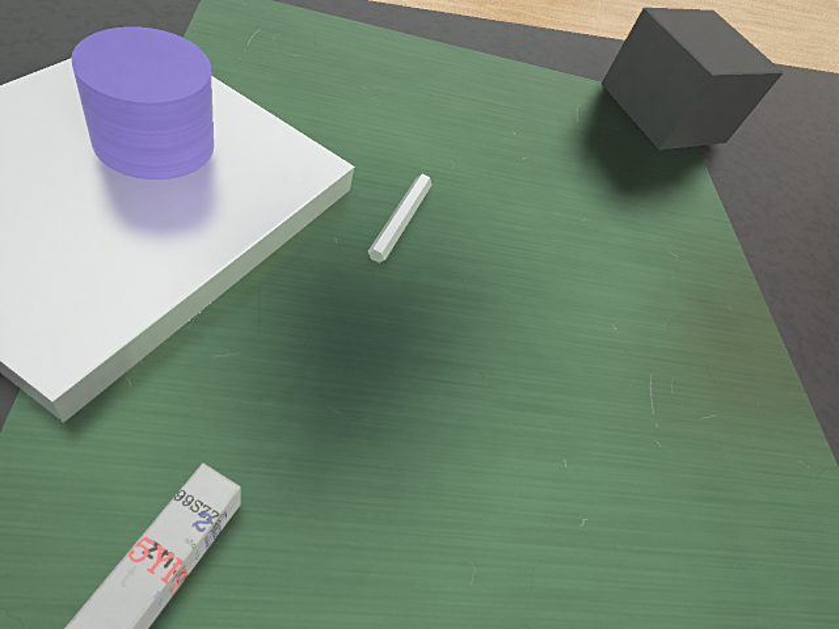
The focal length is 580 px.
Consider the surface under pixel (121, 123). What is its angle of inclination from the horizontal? roughly 90°
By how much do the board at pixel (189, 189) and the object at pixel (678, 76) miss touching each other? roughly 19.7 cm
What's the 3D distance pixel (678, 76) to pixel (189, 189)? roughly 26.8 cm
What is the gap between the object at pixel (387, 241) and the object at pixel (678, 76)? roughly 15.9 cm
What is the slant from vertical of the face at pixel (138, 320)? roughly 90°
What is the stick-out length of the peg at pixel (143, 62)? roughly 3.4 cm
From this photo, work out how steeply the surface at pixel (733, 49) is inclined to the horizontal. roughly 0°
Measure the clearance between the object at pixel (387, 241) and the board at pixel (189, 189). roughly 2.3 cm
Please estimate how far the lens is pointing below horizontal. roughly 51°
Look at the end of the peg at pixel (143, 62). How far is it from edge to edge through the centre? roughly 4.4 cm
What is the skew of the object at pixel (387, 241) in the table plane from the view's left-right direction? roughly 68°
